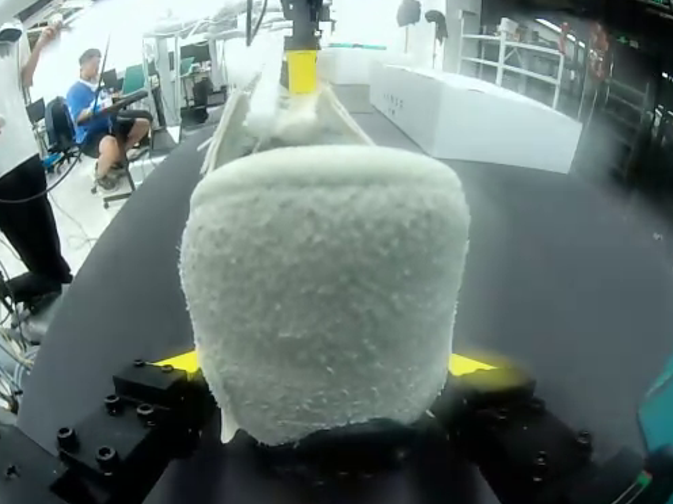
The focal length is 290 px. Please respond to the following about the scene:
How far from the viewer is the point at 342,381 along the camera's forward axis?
0.06 metres

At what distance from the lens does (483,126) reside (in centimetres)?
31.5

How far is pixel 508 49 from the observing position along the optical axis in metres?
2.73

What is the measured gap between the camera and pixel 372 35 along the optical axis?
3.40 meters

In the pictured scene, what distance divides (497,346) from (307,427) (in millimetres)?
123

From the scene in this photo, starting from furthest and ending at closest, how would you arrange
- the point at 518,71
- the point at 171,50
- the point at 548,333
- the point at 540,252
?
the point at 518,71 → the point at 171,50 → the point at 540,252 → the point at 548,333

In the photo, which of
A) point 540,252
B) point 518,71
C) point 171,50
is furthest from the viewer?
point 518,71

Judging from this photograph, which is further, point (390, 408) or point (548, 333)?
point (548, 333)

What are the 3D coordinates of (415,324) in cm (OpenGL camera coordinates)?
(1.8, -1.6, -6.2)

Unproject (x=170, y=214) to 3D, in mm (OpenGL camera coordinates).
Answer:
(-152, 34, -230)

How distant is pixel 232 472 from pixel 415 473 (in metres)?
0.07

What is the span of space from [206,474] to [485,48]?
203.93 inches

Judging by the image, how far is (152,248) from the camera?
0.637 ft

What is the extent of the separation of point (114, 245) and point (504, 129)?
18.50 inches

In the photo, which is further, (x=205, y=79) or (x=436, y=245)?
(x=205, y=79)

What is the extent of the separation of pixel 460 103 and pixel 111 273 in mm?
401

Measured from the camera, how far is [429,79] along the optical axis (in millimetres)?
313

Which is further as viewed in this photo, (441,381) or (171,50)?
(171,50)

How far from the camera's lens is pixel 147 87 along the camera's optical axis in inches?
55.29

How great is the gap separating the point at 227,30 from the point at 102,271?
201.2cm

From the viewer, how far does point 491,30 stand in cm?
296.9

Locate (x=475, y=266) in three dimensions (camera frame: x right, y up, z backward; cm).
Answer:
(10.0, -1.0, -18.8)

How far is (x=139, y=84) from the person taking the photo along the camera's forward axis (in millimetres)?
1411
